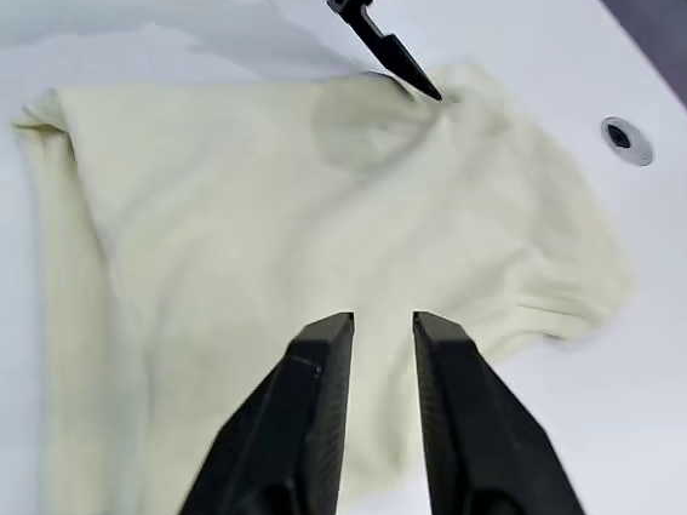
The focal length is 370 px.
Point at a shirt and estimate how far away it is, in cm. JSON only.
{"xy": [242, 255], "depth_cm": 20.4}
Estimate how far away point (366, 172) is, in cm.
25.6
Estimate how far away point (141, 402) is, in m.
0.167
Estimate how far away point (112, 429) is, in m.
0.164
